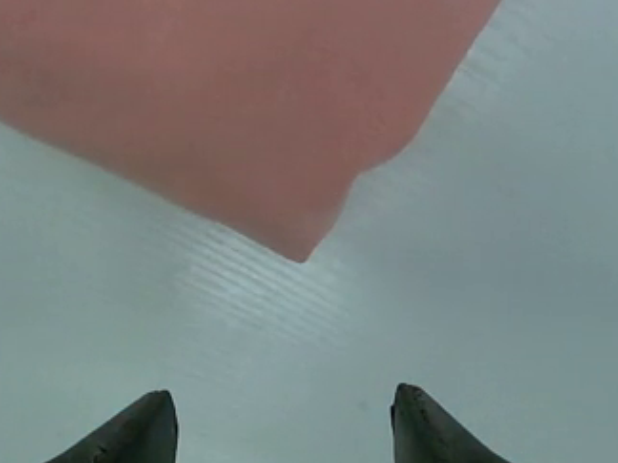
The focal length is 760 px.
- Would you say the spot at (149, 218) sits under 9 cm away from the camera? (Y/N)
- N
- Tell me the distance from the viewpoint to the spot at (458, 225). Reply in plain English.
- Approximately 22.9 cm.
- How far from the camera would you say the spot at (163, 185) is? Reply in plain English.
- Maybe 20.3 cm.
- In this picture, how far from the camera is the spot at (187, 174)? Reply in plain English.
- I'd say 20.3 cm.
